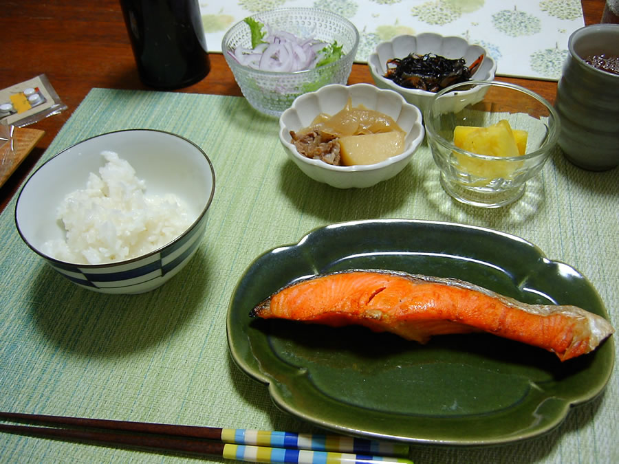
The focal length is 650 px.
Compute the depth of the green ceramic plate in camera coordinates. A rough figure will do.
37 cm.
How long is the glass salad bowl at (274,76) please? A rough figure will do.
11 cm.
Any idea how wide the small glass cup at (496,166) is? A rough figure will do.
9 cm.
Estimate the bowl of rice at (118,209)'s real width, not how big it looks in the image. A rough figure will do.
13 cm.
